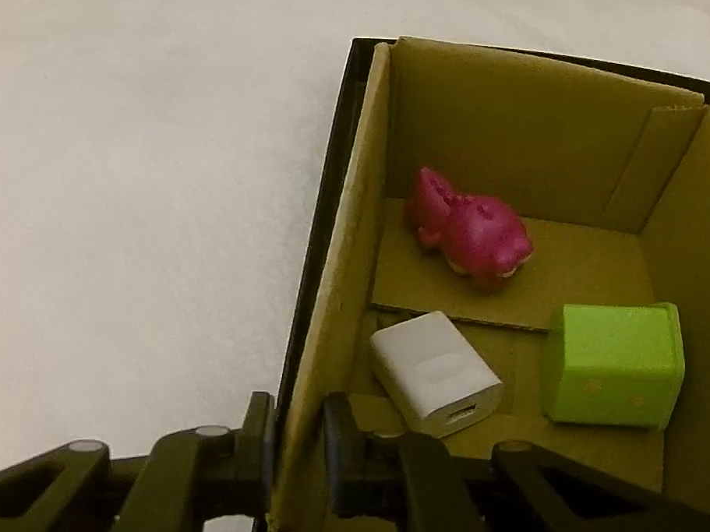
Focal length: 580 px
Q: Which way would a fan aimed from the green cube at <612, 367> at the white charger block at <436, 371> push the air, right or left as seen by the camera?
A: left
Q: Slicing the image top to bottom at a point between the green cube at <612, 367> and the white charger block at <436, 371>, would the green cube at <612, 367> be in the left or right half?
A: right
